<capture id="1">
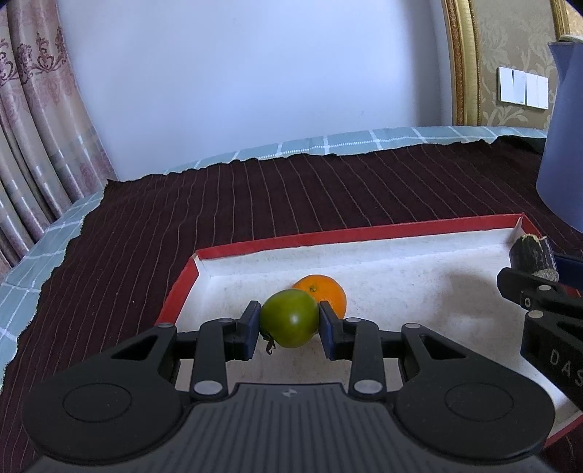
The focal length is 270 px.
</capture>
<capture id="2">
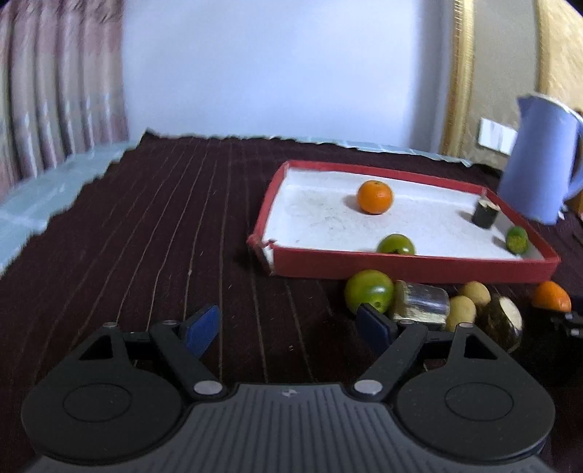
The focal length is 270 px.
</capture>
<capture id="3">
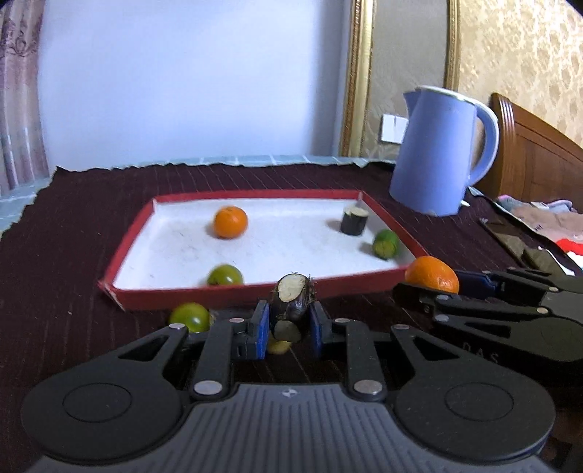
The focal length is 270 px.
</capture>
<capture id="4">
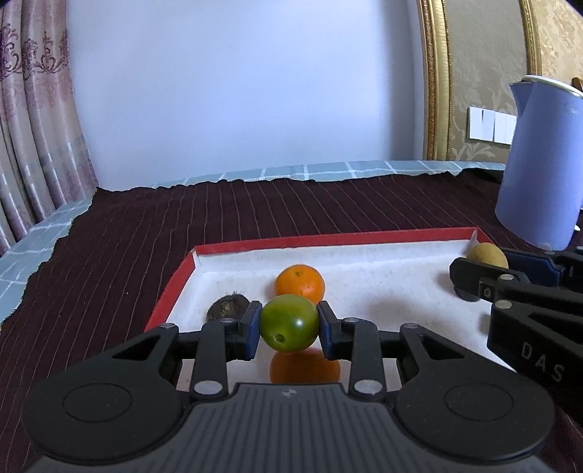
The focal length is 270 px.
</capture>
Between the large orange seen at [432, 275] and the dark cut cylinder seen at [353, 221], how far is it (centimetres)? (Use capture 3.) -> approx. 17.3 cm
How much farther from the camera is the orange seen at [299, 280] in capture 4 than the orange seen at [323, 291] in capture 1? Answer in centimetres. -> 3.8 cm
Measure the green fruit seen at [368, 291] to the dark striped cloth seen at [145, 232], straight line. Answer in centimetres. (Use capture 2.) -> approx. 21.9 cm
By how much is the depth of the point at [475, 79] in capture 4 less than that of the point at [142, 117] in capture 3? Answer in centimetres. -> 29.7 cm
